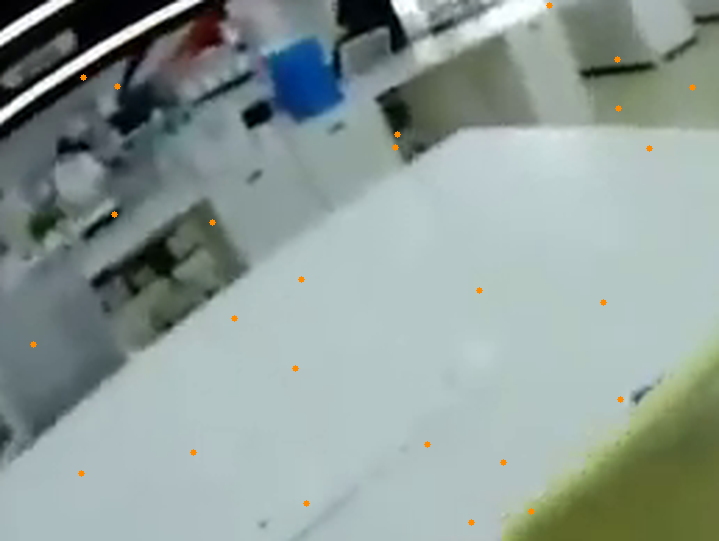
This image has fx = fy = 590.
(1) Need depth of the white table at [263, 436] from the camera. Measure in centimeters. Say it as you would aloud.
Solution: fifty-five centimetres
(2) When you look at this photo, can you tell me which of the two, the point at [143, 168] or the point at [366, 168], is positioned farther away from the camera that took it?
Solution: the point at [143, 168]
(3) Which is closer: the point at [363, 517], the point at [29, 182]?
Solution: the point at [363, 517]
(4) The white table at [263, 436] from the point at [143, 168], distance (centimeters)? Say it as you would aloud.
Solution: three hundred ninety-three centimetres
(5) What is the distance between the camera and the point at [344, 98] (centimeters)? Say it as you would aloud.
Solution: two hundred sixty-four centimetres
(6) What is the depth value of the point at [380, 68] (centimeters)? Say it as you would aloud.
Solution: three hundred twenty-six centimetres
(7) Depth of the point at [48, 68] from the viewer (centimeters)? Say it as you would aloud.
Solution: five hundred fifty-nine centimetres
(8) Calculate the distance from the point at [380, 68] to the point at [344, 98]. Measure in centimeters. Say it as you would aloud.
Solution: seventy-five centimetres
